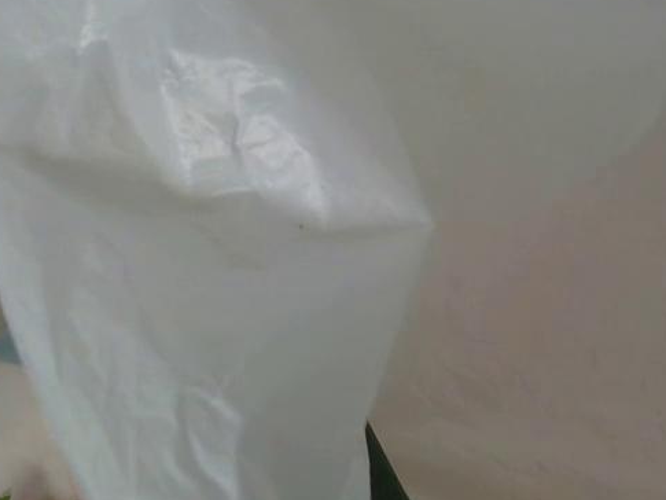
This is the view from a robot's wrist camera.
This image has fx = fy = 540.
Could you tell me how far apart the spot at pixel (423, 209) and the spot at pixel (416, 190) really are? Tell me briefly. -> About 1.0 cm, straight-line.
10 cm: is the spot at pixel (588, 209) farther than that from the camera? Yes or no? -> yes
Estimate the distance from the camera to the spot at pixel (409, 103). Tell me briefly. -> About 24.5 cm from the camera.
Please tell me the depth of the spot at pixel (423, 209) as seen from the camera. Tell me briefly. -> 22.7 cm from the camera.
